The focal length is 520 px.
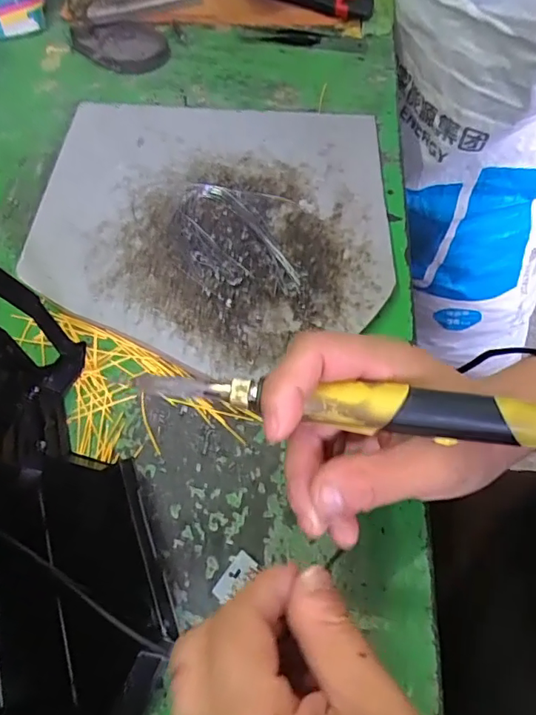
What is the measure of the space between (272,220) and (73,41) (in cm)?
32.4

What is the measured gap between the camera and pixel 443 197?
2.181 feet

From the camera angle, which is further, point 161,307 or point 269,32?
point 269,32

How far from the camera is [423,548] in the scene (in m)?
0.273

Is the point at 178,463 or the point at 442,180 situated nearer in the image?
the point at 178,463

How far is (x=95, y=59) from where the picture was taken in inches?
20.44

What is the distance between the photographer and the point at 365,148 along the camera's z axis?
0.437 metres

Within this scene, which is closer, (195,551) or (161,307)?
(195,551)

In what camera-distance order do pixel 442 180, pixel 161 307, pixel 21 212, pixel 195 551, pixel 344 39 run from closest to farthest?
pixel 195 551, pixel 161 307, pixel 21 212, pixel 344 39, pixel 442 180

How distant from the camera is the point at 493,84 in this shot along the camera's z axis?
0.501 meters

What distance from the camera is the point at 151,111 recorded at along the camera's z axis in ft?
1.514

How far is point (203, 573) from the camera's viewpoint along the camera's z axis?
266mm

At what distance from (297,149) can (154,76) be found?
188 mm

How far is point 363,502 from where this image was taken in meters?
0.199

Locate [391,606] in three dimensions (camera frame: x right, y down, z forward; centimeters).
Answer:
(6.1, 12.3, 25.8)

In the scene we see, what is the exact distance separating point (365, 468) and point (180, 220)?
9.86 inches

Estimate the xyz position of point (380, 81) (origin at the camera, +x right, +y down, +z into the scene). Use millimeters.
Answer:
(106, -262, 496)

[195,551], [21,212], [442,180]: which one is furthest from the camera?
[442,180]

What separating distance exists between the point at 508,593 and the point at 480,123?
0.454 metres

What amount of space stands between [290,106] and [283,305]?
0.237 metres

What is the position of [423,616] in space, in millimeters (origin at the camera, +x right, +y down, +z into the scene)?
(76, 127, 257)

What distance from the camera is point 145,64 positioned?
1.687ft

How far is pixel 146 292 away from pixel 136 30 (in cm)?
36.1
